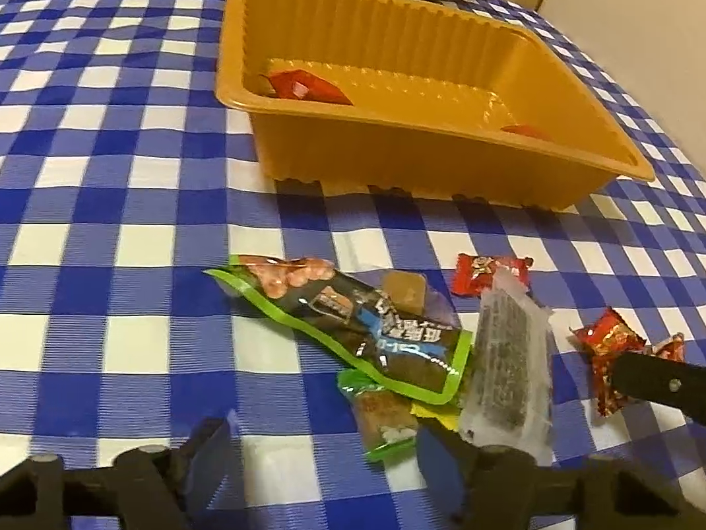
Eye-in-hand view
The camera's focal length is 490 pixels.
### How long is the long green-and-black snack pouch near (414, 355) from one end to the other?
A: 8.9 inches
B: 1.9 inches
C: 0.9 inches
D: 4.1 inches
D

### teleop here, will the long green-and-black snack pouch near (414, 355) fit between the pads at 2.1 inches open?
A: No
B: Yes
B

### Can you estimate how wide the small green-edged packet near (385, 420) actually is?
0.9 inches

### longest dimension the small green-edged packet near (385, 420)
A: 0.8 inches
B: 2.2 inches
C: 1.3 inches
C

